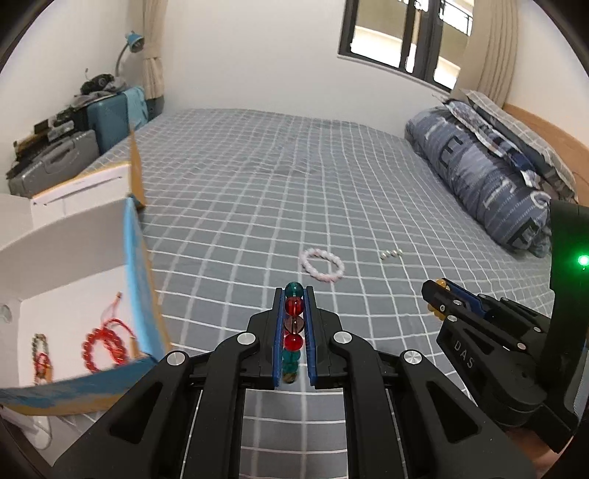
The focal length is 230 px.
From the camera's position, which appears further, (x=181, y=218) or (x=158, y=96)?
(x=158, y=96)

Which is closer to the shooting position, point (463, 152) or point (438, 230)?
point (438, 230)

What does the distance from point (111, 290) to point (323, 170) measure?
26.12 inches

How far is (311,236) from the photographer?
429 millimetres

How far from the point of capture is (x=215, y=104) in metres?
1.033

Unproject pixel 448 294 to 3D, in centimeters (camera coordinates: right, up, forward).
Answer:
(11.8, -4.0, 14.0)

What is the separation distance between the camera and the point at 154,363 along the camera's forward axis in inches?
5.13

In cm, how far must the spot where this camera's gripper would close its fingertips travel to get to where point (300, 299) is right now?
1.5

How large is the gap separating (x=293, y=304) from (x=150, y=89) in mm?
1335

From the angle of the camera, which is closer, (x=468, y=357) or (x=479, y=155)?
(x=468, y=357)

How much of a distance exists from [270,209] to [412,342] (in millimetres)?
378

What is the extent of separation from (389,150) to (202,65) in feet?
3.536

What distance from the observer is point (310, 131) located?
37.95 inches

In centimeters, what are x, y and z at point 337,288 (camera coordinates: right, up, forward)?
(6.7, -7.0, 33.6)

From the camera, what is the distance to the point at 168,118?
0.921 meters

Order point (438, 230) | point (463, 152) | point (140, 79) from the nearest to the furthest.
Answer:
1. point (438, 230)
2. point (463, 152)
3. point (140, 79)

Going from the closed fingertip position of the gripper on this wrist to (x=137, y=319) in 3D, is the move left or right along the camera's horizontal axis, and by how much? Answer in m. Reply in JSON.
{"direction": "left", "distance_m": 0.121}

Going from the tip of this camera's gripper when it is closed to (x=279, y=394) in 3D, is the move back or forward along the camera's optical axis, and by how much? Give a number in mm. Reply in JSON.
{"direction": "forward", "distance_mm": 81}

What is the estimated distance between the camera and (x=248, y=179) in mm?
597

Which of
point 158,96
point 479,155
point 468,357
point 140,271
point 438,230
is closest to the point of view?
point 468,357

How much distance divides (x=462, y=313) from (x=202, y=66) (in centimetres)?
138.4

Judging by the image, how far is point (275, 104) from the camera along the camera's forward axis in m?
1.040

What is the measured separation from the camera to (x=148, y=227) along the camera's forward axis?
381mm

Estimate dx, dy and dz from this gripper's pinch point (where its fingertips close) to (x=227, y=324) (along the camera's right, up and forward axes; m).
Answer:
(-0.084, -0.070, 0.139)

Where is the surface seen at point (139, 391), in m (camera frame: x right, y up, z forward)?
(-0.045, -0.044, 0.044)

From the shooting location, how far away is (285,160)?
73.2 cm

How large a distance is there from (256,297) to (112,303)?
224 mm
